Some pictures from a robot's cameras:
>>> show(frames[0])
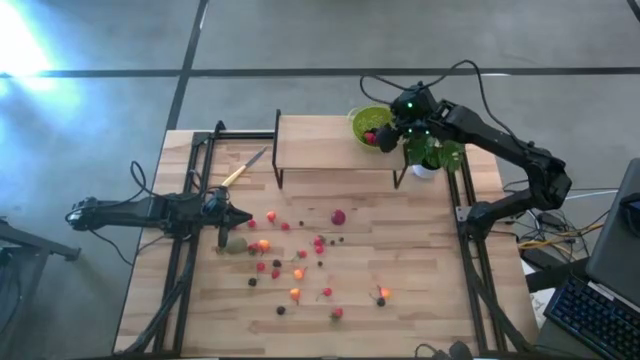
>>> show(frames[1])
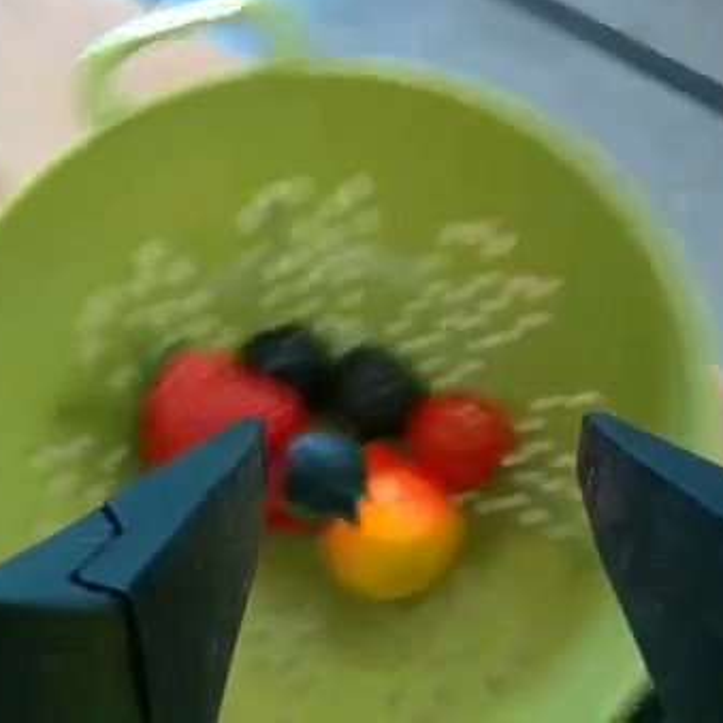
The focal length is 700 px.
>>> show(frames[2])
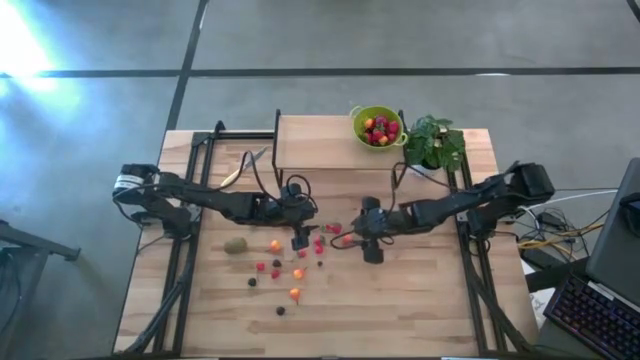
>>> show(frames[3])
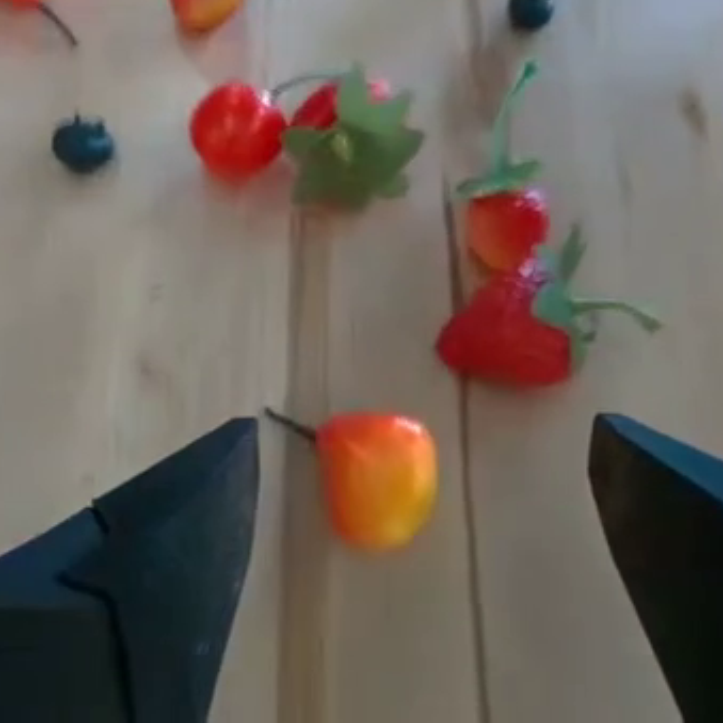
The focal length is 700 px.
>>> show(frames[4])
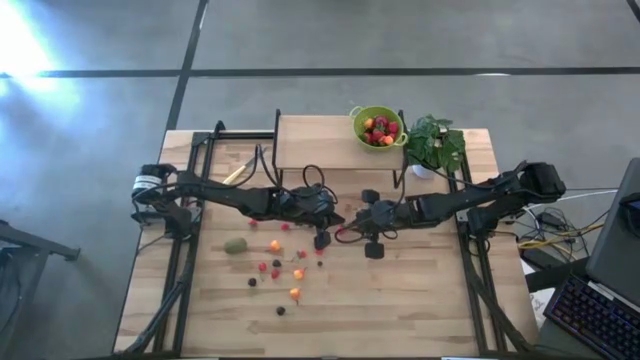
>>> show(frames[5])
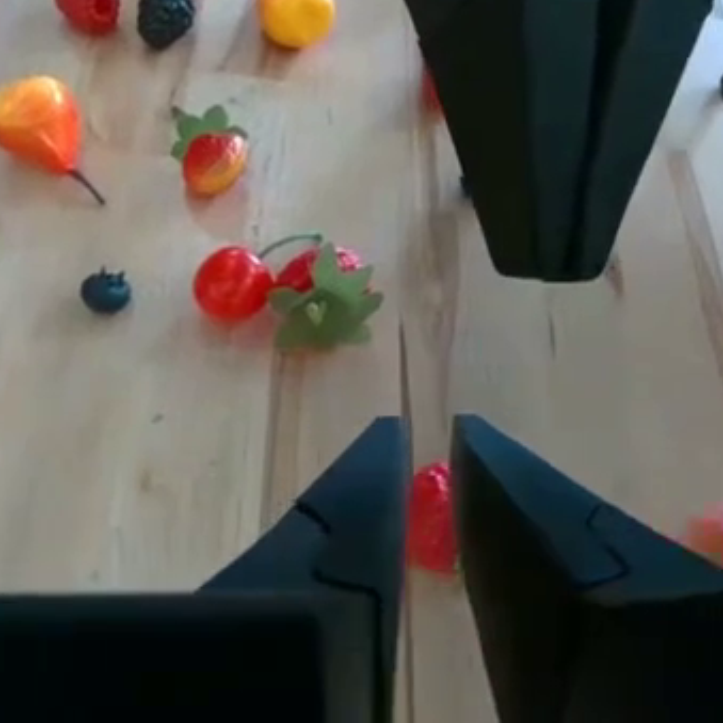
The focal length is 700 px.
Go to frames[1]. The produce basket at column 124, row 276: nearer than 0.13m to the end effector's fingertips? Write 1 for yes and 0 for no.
1
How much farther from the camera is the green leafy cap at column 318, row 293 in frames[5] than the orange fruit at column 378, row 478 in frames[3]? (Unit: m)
0.069
